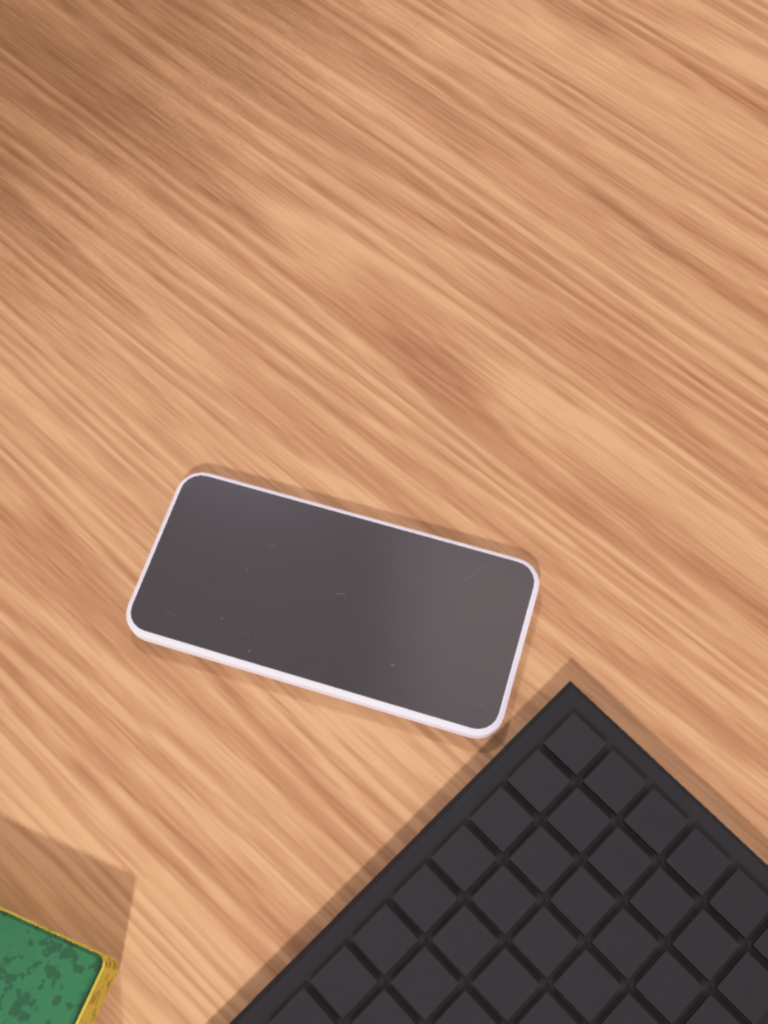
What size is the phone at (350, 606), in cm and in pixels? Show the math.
Physical span ≈ 15.0 cm
Endpoints: (151, 550), (520, 655)
Span in the image = √((520 - 151)² + (655 - 550)²) = 384 px
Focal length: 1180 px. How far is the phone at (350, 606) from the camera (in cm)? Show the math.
Distance from the camera = focal length · physical span / span in the image = 1180 · 15.0 / 384 = 46.1 cm
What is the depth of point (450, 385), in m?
0.504
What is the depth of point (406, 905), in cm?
40.2
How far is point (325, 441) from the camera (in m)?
0.494
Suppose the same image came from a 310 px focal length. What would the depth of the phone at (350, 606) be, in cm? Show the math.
Distance from the camera = focal length · physical span / span in the image = 310 · 15.0 / 384 = 12.1 cm
